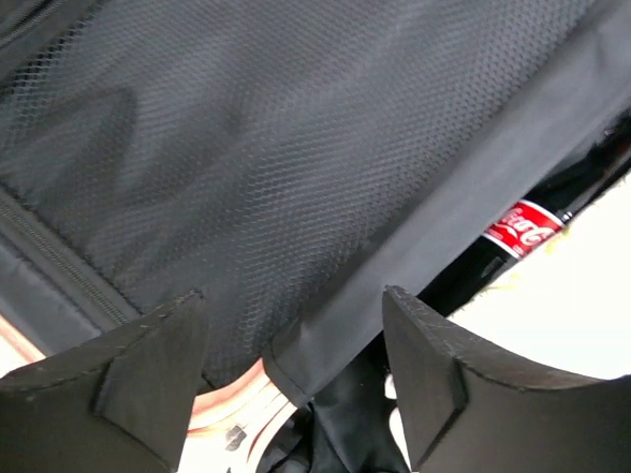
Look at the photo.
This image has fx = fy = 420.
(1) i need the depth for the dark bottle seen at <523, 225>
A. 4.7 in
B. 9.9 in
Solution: B
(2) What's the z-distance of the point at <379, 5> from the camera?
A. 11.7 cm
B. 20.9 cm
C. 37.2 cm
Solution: B
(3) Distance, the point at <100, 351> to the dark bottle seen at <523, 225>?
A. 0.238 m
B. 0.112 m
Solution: A
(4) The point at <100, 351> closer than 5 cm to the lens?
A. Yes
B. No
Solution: B
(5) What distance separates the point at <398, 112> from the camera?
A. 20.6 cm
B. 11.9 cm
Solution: A
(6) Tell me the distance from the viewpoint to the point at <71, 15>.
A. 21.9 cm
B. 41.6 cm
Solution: A
